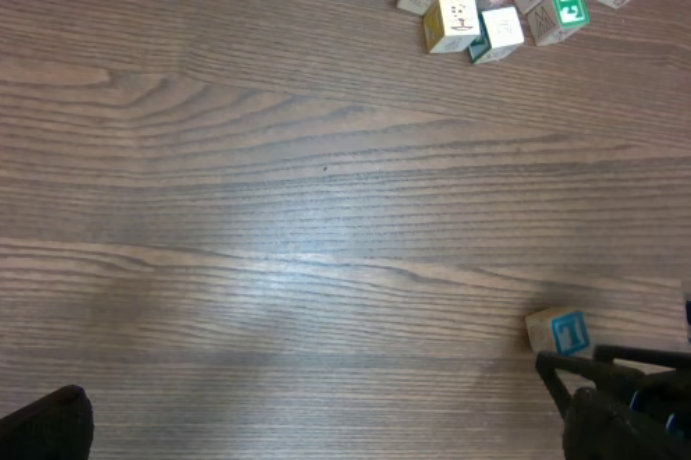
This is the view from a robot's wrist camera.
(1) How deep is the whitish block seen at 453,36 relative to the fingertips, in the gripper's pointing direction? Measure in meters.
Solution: 0.310
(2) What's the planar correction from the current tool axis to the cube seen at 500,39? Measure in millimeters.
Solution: right 140, up 67
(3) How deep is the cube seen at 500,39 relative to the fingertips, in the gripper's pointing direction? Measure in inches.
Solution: 12.4
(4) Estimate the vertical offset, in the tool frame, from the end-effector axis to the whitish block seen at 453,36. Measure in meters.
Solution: up 0.069
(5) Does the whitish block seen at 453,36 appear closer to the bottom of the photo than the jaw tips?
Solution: no
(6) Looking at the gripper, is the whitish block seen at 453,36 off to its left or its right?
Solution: right
